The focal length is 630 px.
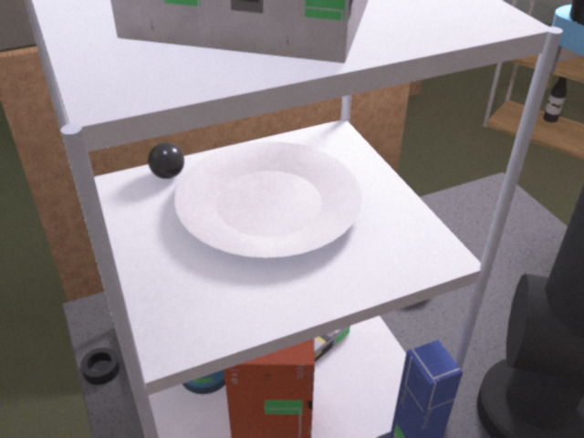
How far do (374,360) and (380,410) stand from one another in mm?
76

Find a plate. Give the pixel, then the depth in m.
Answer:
(268, 199), 0.704 m

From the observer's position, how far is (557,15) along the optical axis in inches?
34.07

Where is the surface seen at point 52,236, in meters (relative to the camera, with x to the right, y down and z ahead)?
(-0.492, 0.037, 1.285)

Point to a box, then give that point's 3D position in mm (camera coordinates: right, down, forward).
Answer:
(273,394), at (-20, 188, 671)

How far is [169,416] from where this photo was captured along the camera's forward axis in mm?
780

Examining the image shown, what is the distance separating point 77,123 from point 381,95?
1138 millimetres

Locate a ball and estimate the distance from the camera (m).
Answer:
(166, 161), 0.709 m

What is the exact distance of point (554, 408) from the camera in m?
0.721

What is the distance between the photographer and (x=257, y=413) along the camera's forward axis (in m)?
0.695

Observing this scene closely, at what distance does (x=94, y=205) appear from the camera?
0.390 metres

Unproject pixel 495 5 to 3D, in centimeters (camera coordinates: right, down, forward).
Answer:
(16.4, -17.2, 50.2)

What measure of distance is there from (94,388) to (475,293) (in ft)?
1.675

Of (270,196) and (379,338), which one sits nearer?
(270,196)

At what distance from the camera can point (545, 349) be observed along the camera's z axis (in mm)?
652

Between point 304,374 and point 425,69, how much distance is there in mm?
347

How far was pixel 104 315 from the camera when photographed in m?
0.927

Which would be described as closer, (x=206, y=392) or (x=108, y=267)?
(x=108, y=267)

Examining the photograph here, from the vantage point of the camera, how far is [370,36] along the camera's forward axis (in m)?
0.456

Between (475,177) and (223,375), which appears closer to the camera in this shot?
(223,375)
